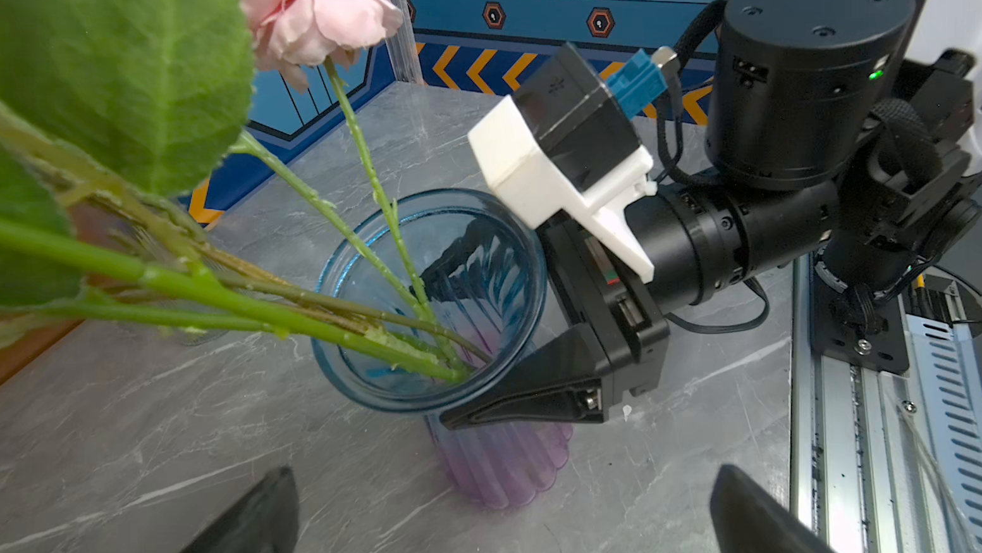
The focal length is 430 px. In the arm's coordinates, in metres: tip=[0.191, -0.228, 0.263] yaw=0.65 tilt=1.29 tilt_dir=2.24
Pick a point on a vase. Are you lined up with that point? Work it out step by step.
Vase: pixel (477, 253)
Spot straight below the gripper: below the picture
Gap right in the picture ≈ -0.015 m
Gap up in the picture ≈ 0.117 m
Picture right, in the arm's axes = (cos(yaw), sin(yaw)) = (cos(0.65), sin(0.65)) = (0.796, 0.605)
Picture up, in the arm's axes = (-sin(yaw), cos(yaw)) = (-0.605, 0.796)
Move = gap right × picture right + gap up × picture up = -0.015 × (0.796, 0.605) + 0.117 × (-0.605, 0.796) = (-0.083, 0.084) m
New position = tip + move = (0.191, -0.228) + (-0.083, 0.084) = (0.108, -0.144) m
Length of the move = √((-0.083)² + 0.084²) = 0.118 m
Lined up (within 0.02 m)? 0.118 ≥ 0.02, so no
